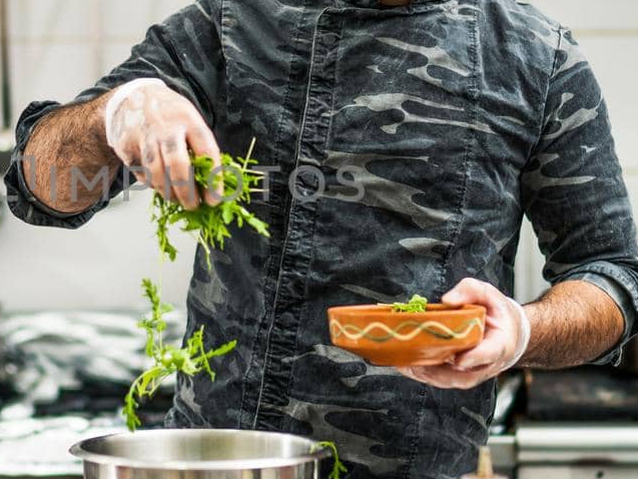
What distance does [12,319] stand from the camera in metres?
3.51

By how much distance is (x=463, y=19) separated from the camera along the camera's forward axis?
2163 millimetres

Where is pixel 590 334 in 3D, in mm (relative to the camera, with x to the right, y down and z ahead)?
(346, 121, 1986)

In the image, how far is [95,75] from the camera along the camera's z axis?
3.57 m

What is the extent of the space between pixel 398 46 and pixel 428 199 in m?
0.22

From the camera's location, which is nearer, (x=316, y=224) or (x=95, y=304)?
(x=316, y=224)

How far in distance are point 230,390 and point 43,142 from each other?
43cm

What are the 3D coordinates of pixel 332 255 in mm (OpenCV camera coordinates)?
(17, 21, 2060)

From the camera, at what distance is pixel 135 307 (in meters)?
3.58

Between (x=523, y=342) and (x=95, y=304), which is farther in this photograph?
(x=95, y=304)

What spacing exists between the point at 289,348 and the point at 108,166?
36 centimetres

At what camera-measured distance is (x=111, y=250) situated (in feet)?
11.8

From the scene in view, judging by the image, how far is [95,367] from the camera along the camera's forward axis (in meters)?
3.43

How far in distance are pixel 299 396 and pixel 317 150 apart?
0.34m

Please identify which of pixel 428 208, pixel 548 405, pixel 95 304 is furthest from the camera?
pixel 95 304

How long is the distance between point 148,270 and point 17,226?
337 mm

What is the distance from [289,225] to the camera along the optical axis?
6.78ft

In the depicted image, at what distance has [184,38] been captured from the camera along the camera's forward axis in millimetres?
2147

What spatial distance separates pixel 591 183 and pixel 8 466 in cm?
126

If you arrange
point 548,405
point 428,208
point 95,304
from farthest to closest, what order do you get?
point 95,304, point 548,405, point 428,208

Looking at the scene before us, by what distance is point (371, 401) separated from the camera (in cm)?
205

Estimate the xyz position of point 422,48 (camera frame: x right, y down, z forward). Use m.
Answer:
(0.14, -0.27, 2.13)

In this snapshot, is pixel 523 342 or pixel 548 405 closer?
pixel 523 342
